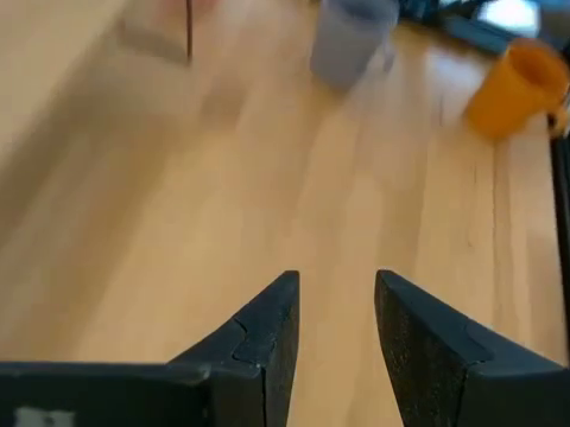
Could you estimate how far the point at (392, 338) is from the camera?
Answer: 3.5 inches.
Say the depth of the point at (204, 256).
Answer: 14.6 inches.
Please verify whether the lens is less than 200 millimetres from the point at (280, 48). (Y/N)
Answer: N.
